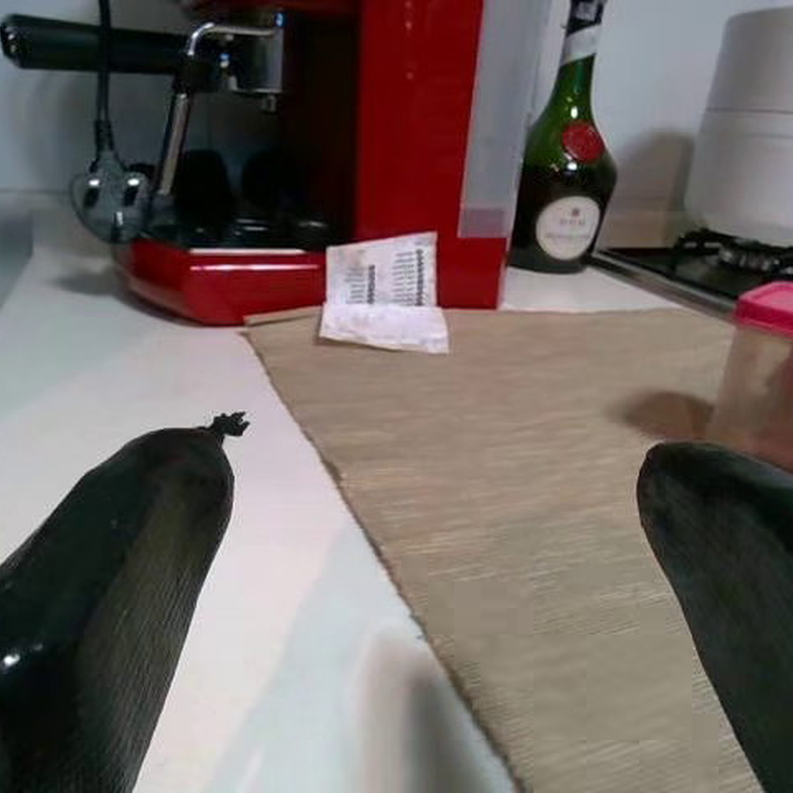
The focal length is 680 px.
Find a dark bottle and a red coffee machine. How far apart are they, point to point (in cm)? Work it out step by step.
Dark bottle: pixel (567, 166), depth ≈ 54.9 cm
Red coffee machine: pixel (398, 98), depth ≈ 37.4 cm
Gap across the image ≈ 14.4 cm
Depth gap = 54.9 − 37.4 = 17.5 cm
Total distance = √(gap across the image² + depth gap²) = √(14.4² + 17.5²) = 22.7 cm
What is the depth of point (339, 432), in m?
0.274
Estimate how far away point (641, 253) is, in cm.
64.3
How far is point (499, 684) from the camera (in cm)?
15.8
